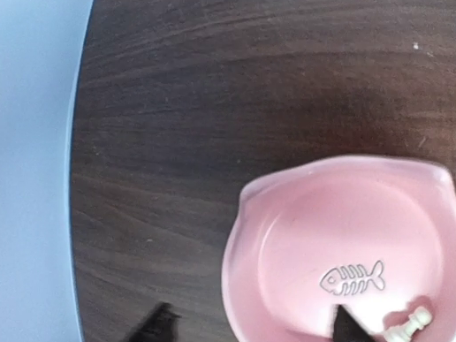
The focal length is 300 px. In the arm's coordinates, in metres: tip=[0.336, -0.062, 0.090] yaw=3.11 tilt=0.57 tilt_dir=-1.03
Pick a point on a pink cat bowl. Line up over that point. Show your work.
Pink cat bowl: pixel (364, 232)
Spot straight below the gripper: (295, 265)
Error right in the picture: about 0.038 m
Error up in the picture: about 0.020 m
Picture right, in the arm's axes = (cos(yaw), sin(yaw)) = (cos(3.11), sin(3.11)) = (-1.000, 0.032)
Picture up, in the arm's axes = (-sin(yaw), cos(yaw)) = (-0.032, -1.000)
Move = error right * picture right + error up * picture up = 0.038 * (-1.000, 0.032) + 0.020 * (-0.032, -1.000) = (-0.039, -0.019) m
Goal = tip + move = (0.336, -0.062) + (-0.039, -0.019) = (0.297, -0.081) m
Length of the move = sqrt((-0.039)^2 + (-0.019)^2) = 0.043 m
Lined up before moving (within 0.02 m)? 0.043 >= 0.02, so no
